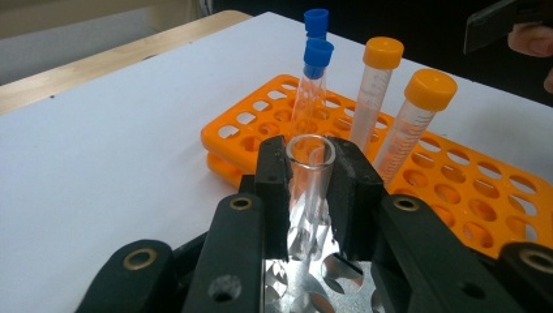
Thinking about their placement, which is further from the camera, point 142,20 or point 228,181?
point 142,20

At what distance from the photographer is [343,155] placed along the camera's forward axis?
9.3cm

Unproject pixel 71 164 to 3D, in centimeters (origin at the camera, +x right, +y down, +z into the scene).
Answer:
(-18.2, 0.7, 24.9)

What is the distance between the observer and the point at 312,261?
110 mm

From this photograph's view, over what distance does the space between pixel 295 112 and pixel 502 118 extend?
29.7 cm

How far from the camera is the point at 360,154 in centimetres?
9.5

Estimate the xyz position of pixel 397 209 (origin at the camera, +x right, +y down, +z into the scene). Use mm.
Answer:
(30, 13, 71)

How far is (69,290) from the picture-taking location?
0.177 meters

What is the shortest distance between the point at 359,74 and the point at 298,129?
0.217 m

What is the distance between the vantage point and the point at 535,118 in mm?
342

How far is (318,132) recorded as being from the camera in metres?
0.229

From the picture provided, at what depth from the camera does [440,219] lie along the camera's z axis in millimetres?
66

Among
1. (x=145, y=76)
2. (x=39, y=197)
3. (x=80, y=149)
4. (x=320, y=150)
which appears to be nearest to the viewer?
(x=320, y=150)

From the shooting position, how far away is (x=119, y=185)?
0.237 m

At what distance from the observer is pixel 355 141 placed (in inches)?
8.00

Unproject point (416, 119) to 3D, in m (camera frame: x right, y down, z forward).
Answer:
(0.071, -0.019, 0.142)

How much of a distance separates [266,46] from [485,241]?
381 mm

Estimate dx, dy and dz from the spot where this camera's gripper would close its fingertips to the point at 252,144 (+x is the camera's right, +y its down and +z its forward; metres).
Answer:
(-0.029, -0.012, 0.112)

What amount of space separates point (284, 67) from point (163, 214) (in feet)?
0.879

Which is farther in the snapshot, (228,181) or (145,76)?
(145,76)

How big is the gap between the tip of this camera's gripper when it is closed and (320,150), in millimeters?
11

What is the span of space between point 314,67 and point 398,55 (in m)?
0.046

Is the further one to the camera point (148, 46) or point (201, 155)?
point (148, 46)

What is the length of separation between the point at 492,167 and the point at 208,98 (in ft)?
0.934

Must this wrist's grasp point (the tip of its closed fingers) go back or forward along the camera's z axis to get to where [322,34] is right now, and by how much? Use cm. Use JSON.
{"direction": "forward", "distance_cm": 8.3}

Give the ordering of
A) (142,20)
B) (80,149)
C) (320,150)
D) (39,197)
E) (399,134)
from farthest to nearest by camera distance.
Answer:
(142,20) > (80,149) > (39,197) > (399,134) > (320,150)

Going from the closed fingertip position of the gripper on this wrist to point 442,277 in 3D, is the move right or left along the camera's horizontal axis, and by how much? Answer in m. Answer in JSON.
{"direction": "right", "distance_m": 0.019}
